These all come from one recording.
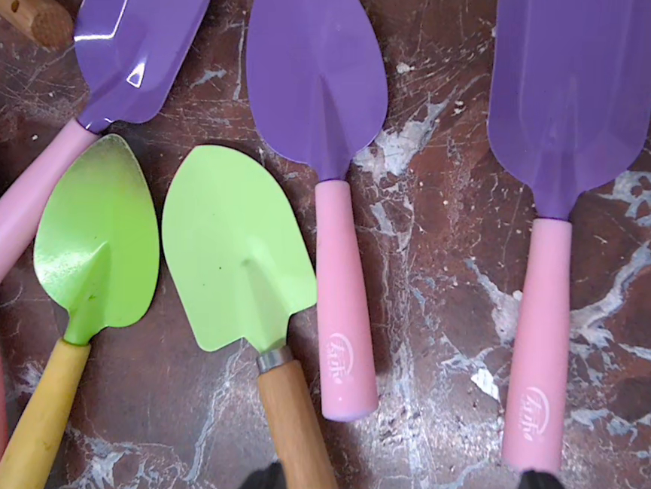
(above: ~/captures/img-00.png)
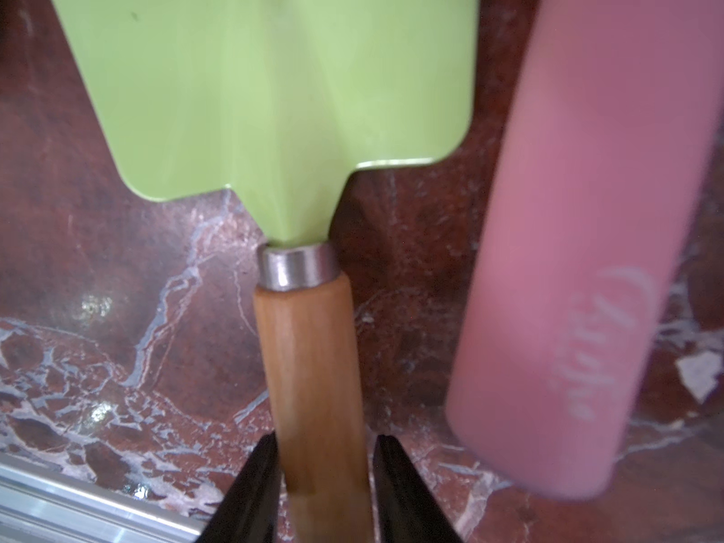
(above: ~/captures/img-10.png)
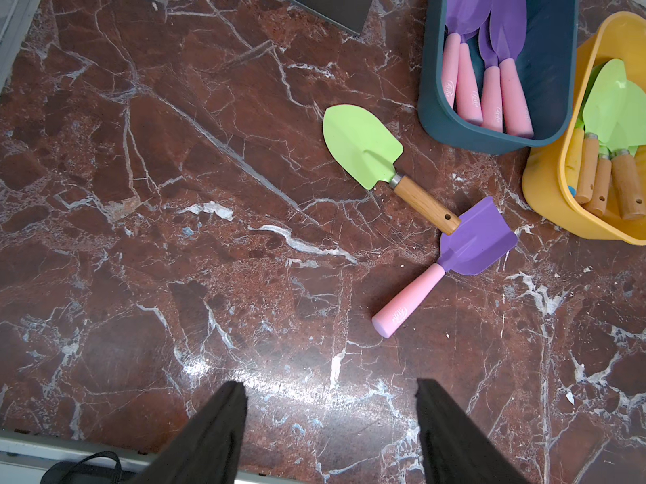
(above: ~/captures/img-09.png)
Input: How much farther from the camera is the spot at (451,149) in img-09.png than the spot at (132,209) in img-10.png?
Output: 10.5 inches
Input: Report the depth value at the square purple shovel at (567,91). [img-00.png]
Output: 8.2 inches
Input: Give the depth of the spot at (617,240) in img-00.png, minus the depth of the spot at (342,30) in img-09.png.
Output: -4.2 inches
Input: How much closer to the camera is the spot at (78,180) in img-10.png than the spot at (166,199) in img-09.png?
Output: 8.4 inches
